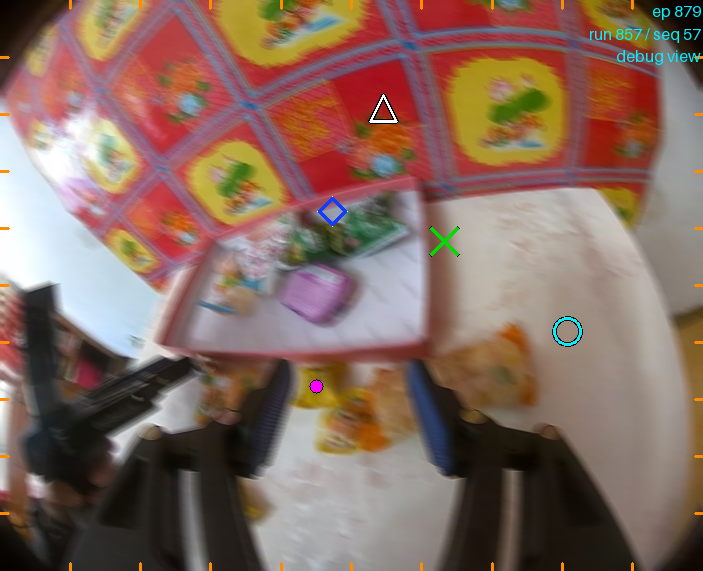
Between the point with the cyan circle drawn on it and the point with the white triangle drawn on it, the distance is 22.0 cm.
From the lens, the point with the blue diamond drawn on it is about 28.1 cm away.
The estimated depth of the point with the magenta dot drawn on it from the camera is 15.8 cm.
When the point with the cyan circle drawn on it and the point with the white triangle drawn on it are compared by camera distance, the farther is the point with the white triangle drawn on it.
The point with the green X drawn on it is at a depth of 21.9 cm.
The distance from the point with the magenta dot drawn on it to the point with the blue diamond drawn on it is 19.1 cm.
